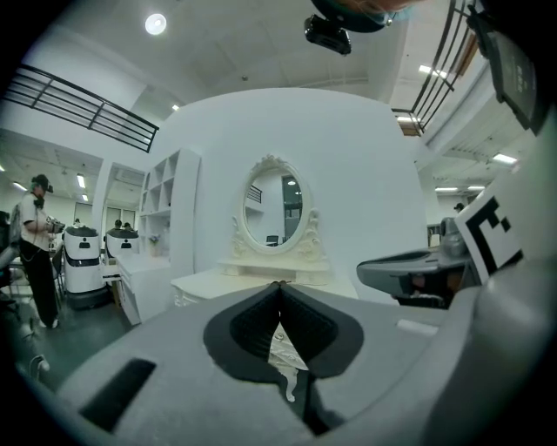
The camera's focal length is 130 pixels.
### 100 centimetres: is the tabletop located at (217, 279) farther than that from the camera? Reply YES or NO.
NO

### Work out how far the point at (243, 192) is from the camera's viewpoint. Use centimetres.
100.4 centimetres

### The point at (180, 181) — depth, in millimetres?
1118 millimetres

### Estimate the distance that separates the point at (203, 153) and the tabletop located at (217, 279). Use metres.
1.371 metres

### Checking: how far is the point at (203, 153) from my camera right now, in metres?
1.311 metres

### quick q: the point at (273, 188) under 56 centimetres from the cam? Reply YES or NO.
NO

